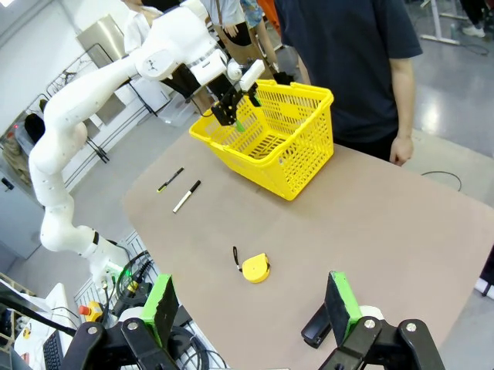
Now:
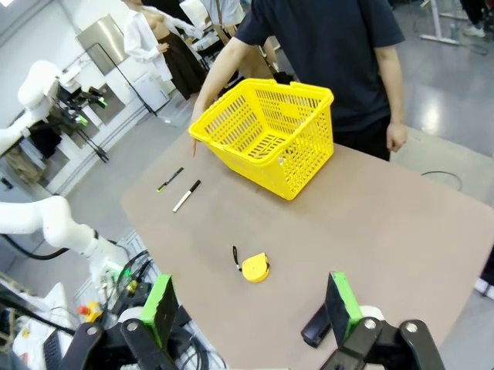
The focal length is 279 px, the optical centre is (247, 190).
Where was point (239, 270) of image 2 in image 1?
[239, 270]
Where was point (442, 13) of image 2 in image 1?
[442, 13]
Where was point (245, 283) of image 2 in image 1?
[246, 283]
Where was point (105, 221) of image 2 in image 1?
[105, 221]
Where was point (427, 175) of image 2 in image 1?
[427, 175]
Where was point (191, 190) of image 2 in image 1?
[191, 190]
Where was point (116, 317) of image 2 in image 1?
[117, 317]
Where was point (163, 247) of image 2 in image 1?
[163, 248]
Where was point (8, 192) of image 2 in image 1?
[8, 192]
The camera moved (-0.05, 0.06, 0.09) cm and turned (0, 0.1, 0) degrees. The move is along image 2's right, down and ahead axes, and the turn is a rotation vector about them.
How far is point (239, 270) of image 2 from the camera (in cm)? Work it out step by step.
Same point in image 1: (239, 270)
Lens distortion: small
Corrected for the turn = (239, 270) rotated by (0, -0.1, 0) degrees = (239, 270)
Shift in x = 239 - 239 = 0 px, too small to triangulate
Depth by eye: about 63.5 cm
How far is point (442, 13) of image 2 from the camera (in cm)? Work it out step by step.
Same point in image 1: (442, 13)
Lens distortion: too large to triangulate
Depth by eye: about 258.1 cm
